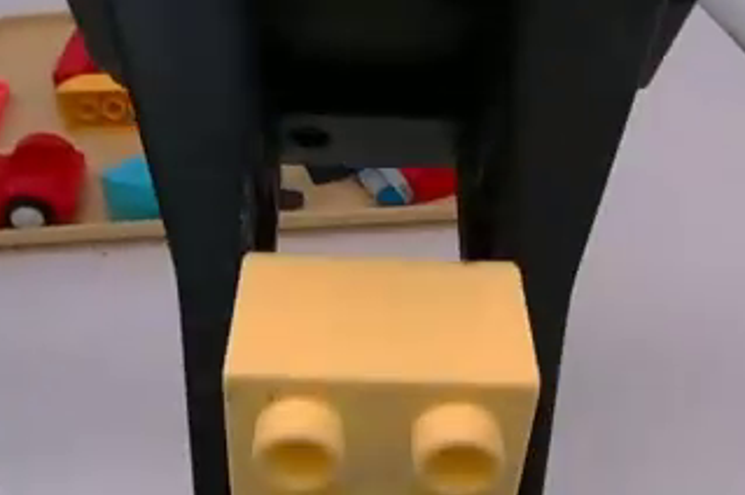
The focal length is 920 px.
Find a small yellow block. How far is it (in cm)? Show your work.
Pixel: (381, 335)
Endpoints: (224, 414), (530, 419)
Size in pixels = √((530 - 224)² + (419 - 414)²) = 306 px
True size ≈ 3.1 cm
Depth = focal length · true size / size in pixels = 920 · 3.1 / 306 = 9.3 cm
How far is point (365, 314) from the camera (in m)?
0.099
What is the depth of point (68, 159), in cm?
51.7
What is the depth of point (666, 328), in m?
0.450
